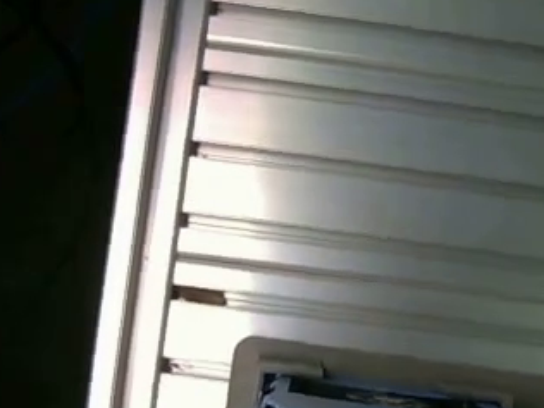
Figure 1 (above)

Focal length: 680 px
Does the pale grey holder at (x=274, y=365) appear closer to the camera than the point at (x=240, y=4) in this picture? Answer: Yes.
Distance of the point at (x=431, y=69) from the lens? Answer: Estimated at 38.3cm.
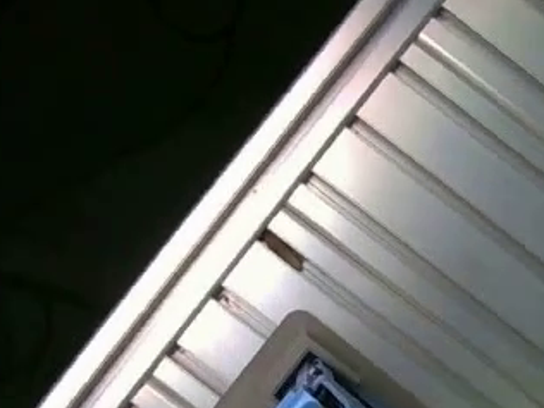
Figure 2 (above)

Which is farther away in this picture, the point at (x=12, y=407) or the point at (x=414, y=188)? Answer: The point at (x=12, y=407) is the more distant one.
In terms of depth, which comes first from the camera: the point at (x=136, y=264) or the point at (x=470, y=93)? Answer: Should be the point at (x=470, y=93).
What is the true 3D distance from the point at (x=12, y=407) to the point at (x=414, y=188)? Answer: I'd say 104.2cm.
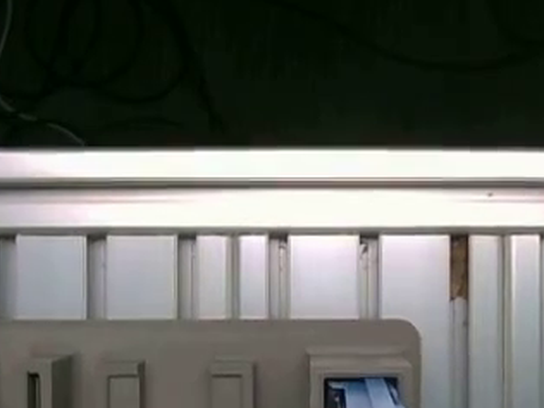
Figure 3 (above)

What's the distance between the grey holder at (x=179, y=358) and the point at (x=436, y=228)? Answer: Approximately 12.4cm.
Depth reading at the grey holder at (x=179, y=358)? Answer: I'd estimate 28.7cm.
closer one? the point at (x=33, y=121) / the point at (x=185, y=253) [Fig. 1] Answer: That would be the point at (x=185, y=253).
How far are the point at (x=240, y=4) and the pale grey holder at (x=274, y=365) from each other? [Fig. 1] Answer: Best guess: 20.1cm.
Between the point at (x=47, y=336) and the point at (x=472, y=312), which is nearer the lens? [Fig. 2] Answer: Going with the point at (x=472, y=312).
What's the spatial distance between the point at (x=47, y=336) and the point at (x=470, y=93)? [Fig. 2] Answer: Close to 100.5cm.
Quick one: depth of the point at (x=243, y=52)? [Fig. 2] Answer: About 124.4cm from the camera.
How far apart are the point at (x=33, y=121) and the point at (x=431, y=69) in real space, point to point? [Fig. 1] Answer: They're about 99.8cm apart.
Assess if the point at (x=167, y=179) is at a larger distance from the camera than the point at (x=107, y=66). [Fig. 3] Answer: No.
